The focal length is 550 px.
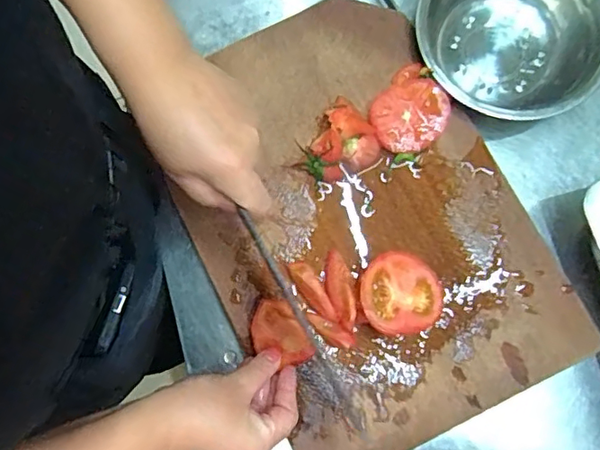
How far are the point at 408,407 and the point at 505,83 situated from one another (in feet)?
1.069

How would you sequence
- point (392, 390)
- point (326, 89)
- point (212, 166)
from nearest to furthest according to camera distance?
point (212, 166) → point (392, 390) → point (326, 89)

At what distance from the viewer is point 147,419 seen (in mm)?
367

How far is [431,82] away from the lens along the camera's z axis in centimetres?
50.2

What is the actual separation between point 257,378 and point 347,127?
23.5 cm

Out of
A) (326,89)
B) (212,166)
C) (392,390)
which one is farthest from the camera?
(326,89)

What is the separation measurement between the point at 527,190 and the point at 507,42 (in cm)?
15.1

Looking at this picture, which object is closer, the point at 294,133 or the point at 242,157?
the point at 242,157

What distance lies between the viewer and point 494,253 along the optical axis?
50.0cm

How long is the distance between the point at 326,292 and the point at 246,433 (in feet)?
0.445

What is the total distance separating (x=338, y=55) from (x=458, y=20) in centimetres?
14.0

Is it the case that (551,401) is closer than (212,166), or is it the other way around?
(212,166)

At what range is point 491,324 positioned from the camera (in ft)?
1.597

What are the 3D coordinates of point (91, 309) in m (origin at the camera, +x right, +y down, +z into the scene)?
(-0.148, 0.060, 0.381)

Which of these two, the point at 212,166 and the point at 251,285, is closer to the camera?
the point at 212,166

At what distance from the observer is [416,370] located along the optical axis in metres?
0.478

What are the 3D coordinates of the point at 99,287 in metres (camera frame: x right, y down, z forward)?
(-0.143, 0.045, 0.385)

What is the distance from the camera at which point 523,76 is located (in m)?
0.562

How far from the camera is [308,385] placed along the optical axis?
473mm

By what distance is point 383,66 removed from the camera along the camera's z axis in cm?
53.5

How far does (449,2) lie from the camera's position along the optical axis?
0.573m

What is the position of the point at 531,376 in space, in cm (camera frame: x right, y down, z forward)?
(19.3, 12.7, 47.8)

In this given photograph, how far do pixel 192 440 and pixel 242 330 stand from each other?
121mm
